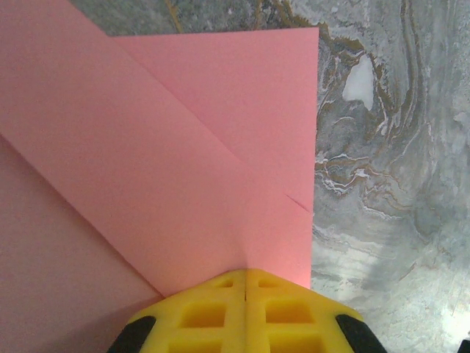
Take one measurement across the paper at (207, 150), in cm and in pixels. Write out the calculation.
Actual size ≈ 8.3 cm
Edges: (11, 144), (314, 154)
Size in pixels = √((314 - 11)² + (154 - 144)²) = 303 px
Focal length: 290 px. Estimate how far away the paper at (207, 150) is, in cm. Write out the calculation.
Distance = focal length · actual size / size in pixels = 290 · 8.3 / 303 = 7.9 cm
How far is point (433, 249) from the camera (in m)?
0.219
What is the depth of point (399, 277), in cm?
18.7
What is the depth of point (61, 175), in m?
0.061
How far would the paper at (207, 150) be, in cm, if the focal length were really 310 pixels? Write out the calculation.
Distance = focal length · actual size / size in pixels = 310 · 8.3 / 303 = 8.5 cm
